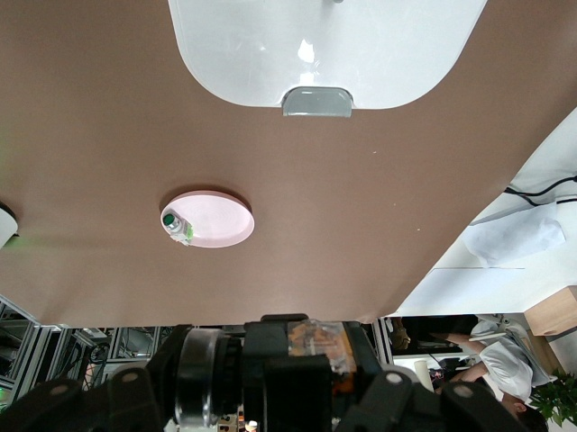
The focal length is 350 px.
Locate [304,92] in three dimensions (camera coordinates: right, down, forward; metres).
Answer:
(0.011, -0.114, 0.311)

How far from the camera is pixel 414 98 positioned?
1.064 feet

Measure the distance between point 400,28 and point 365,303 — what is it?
1.018 metres

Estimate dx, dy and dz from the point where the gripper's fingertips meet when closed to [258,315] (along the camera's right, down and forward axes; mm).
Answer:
(-103, 267, 1037)

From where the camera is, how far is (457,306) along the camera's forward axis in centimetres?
128.2

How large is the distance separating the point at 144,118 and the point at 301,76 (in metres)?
0.306

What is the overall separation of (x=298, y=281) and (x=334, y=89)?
2.441ft

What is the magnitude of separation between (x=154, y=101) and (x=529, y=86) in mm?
539

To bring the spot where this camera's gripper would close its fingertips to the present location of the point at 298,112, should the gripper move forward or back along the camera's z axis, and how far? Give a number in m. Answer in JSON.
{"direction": "forward", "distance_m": 0.157}

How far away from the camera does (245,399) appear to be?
0.117 meters

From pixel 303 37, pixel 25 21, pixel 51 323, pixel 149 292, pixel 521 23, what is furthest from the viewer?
pixel 51 323

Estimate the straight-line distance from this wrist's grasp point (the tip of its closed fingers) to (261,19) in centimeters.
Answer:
23.1

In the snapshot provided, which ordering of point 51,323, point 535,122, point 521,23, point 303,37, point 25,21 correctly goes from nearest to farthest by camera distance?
point 303,37 → point 25,21 → point 521,23 → point 535,122 → point 51,323

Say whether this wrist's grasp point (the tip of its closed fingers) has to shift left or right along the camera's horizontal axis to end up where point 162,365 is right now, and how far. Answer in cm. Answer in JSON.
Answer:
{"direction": "left", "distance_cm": 3.4}

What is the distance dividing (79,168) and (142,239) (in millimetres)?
233

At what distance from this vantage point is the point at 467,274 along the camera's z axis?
104.8cm

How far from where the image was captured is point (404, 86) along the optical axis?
0.314m

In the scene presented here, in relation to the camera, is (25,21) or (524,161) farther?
(524,161)

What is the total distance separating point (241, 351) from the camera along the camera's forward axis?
126 mm

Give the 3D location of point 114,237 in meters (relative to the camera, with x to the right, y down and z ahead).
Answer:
(-0.384, 0.038, 0.754)

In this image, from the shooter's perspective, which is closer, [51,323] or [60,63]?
[60,63]

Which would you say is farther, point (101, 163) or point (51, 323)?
point (51, 323)

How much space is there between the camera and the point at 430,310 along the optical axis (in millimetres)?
1291

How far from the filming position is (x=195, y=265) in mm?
886

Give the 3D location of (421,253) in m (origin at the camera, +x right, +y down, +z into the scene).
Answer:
(0.339, 0.087, 0.909)

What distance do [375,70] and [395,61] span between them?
0.017 metres

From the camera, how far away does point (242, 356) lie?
121 mm
